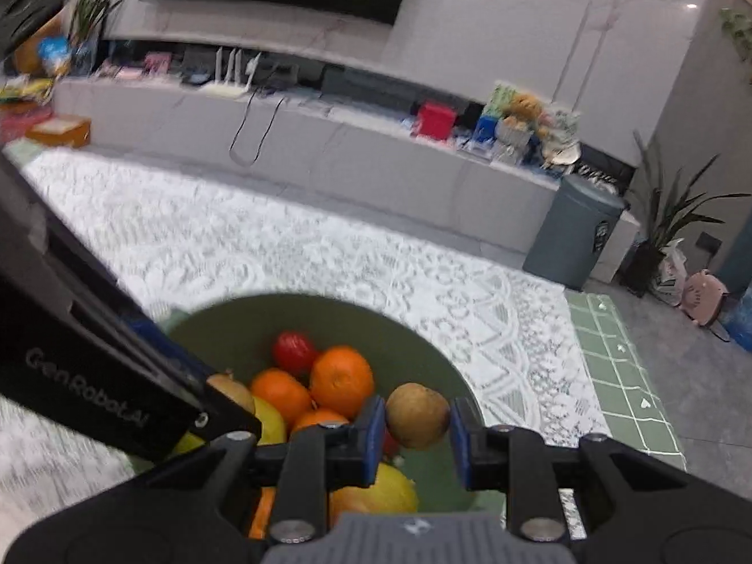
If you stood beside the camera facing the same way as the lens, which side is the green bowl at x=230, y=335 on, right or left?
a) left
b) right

a

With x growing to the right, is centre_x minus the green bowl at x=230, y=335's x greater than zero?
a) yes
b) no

a

